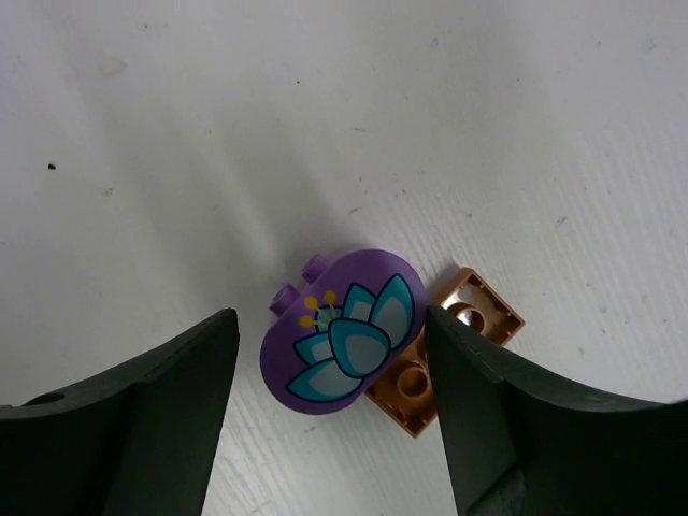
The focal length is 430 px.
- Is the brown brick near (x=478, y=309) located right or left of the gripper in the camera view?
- right
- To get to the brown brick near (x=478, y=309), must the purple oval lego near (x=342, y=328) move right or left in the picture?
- right
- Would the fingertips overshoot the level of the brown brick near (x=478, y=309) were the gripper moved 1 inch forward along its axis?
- yes
